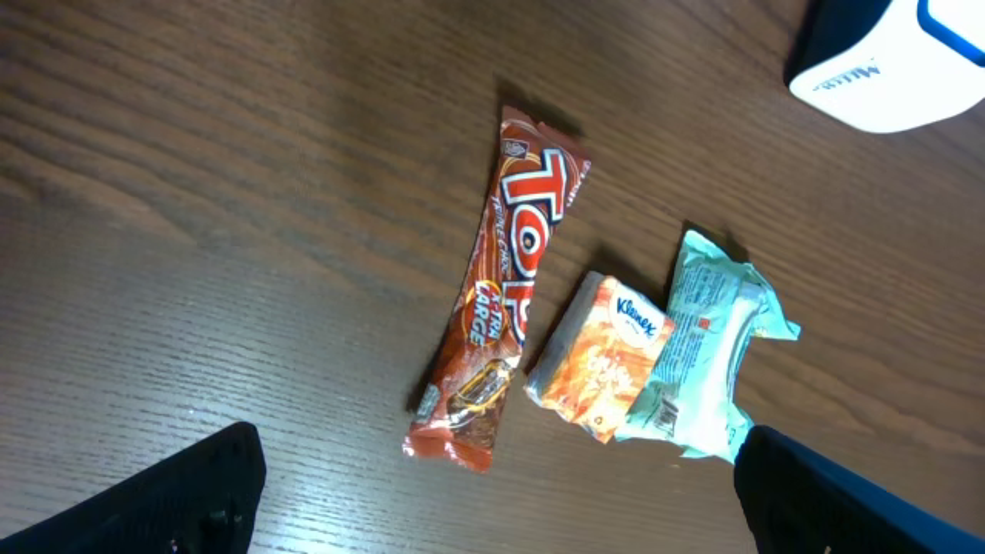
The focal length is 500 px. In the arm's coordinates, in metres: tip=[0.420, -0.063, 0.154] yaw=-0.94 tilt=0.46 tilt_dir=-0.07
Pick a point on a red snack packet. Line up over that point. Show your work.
Red snack packet: pixel (542, 168)
Going straight down, the gripper lands at: (393, 311)
Gap right in the image ~ 0.064 m
Gap up in the image ~ 0.069 m
Image right, in the arm's axes = (cos(yaw), sin(yaw)) = (cos(-0.94), sin(-0.94)) = (0.590, -0.808)
Image up, in the arm's axes = (-sin(yaw), cos(yaw)) = (0.808, 0.590)
Move = gap right * image right + gap up * image up = 0.064 * (0.590, -0.808) + 0.069 * (0.808, 0.590) = (0.094, -0.011) m
Target = tip + move = (0.420, -0.063) + (0.094, -0.011) = (0.514, -0.074) m
Length of the move = sqrt(0.094**2 + (-0.011)**2) = 0.095 m
Lined up already (within 0.02 m)? 0.095 >= 0.02, so no
